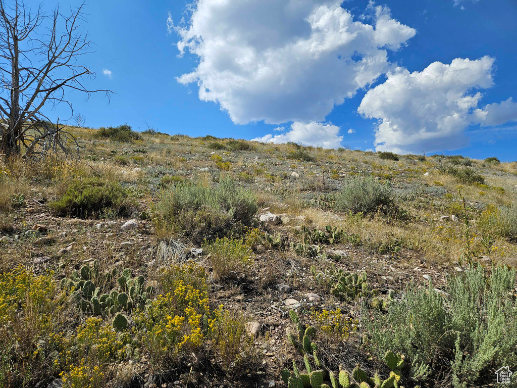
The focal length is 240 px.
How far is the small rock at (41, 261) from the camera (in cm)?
280.3
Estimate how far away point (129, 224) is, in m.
3.883
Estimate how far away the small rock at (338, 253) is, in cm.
373.4
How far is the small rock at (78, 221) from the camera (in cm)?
382.1
